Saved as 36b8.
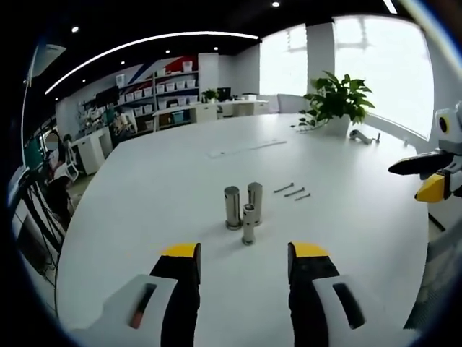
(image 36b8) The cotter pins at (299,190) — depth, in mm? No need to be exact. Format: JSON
{"value_mm": 286}
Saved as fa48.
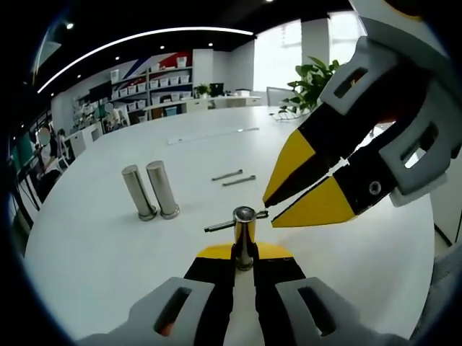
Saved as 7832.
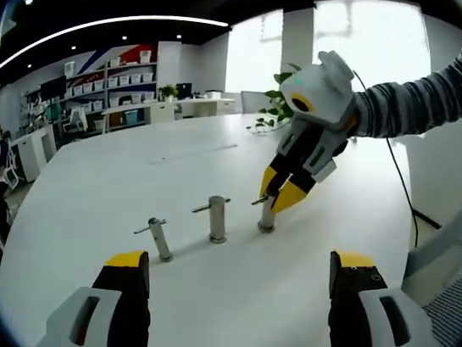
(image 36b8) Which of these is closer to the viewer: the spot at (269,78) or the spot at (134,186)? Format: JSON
{"value": "spot at (134,186)"}
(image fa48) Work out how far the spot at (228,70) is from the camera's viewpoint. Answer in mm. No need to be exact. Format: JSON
{"value_mm": 4538}
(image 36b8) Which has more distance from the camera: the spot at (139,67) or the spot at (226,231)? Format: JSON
{"value": "spot at (139,67)"}
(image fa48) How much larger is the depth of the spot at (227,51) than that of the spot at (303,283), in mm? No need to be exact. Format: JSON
{"value_mm": 4082}
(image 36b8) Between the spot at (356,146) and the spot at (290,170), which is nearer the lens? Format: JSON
{"value": "spot at (290,170)"}
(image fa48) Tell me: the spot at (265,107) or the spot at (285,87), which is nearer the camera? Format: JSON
{"value": "spot at (265,107)"}
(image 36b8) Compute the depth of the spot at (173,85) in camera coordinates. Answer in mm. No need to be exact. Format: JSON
{"value_mm": 3835}
